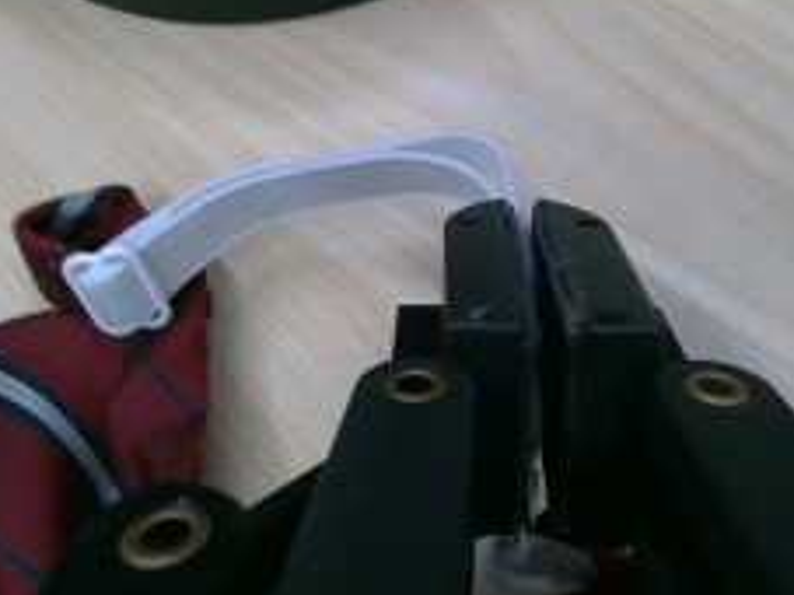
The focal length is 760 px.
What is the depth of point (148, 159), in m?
0.145
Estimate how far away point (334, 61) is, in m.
0.152
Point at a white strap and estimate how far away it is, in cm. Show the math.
Location: (127, 278)
Edges: (73, 291), (502, 148)
Size in the image = sqrt((502 - 73)**2 + (291 - 148)**2) = 452 px
Real size ~ 6.9 cm
Depth = focal length * real size / size in the image = 760 * 6.9 / 452 = 11.6 cm
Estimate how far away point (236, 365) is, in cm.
12.5
